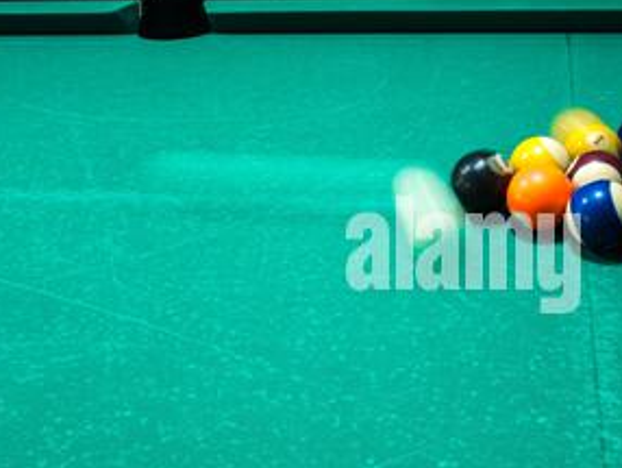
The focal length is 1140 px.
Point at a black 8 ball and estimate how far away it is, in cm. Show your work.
Position in the image: (481, 181)
Endpoints: (479, 151), (483, 212)
Size in pixels = sqrt((483 - 479)^2 + (212 - 151)^2) = 61 px
True size ≈ 5.5 cm
Depth = focal length * true size / size in pixels = 1140 * 5.5 / 61 = 102.8 cm
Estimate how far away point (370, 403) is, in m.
0.829
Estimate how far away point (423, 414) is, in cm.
81.7
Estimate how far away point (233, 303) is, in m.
0.930
